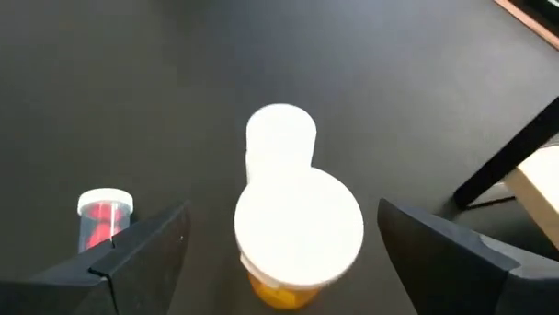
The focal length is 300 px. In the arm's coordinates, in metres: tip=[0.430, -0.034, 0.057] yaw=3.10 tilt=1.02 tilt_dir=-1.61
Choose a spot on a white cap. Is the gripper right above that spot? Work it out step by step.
White cap: pixel (104, 193)
Going straight down, the gripper lands at: (292, 216)
Error right in the picture: about -0.093 m
Error up in the picture: about 0.030 m
Picture right, in the arm's axes = (cos(yaw), sin(yaw)) = (cos(3.10), sin(3.10)) = (-0.999, 0.042)
Picture up, in the arm's axes = (-sin(yaw), cos(yaw)) = (-0.042, -0.999)
Move = error right * picture right + error up * picture up = -0.093 * (-0.999, 0.042) + 0.030 * (-0.042, -0.999) = (0.092, -0.034) m
New position = tip + move = (0.430, -0.034) + (0.092, -0.034) = (0.522, -0.068) m
Length of the move = sqrt(0.092^2 + (-0.034)^2) = 0.098 m
Lined up (within 0.02 m)? 0.098 >= 0.02, so no
